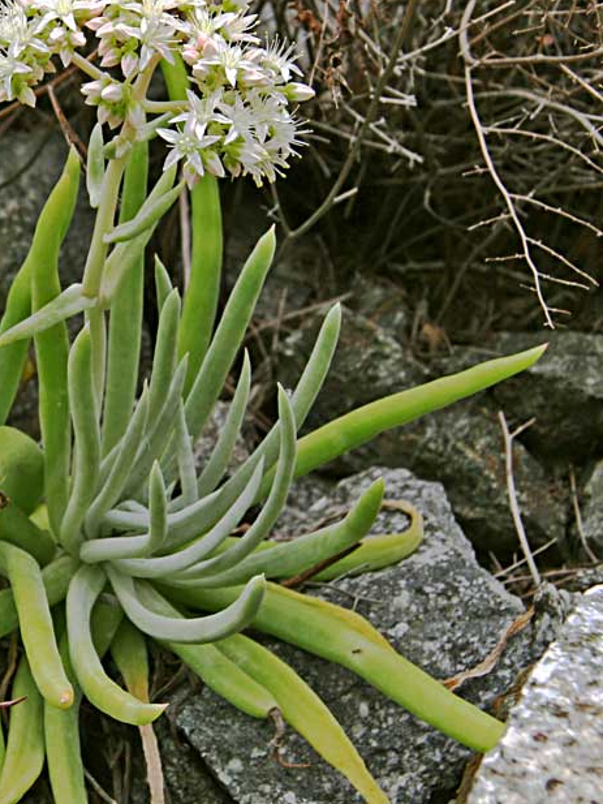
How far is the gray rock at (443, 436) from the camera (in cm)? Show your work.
Edge pixels: (274, 350), (564, 535)
Actual size ≈ 11.3 cm
Size in pixels = √((564 - 274)² + (535 - 350)²) = 344 px
Focal length ≈ 2630 px
Distance from the camera = focal length · actual size / size in pixels = 2630 · 11.3 / 344 = 86.4 cm
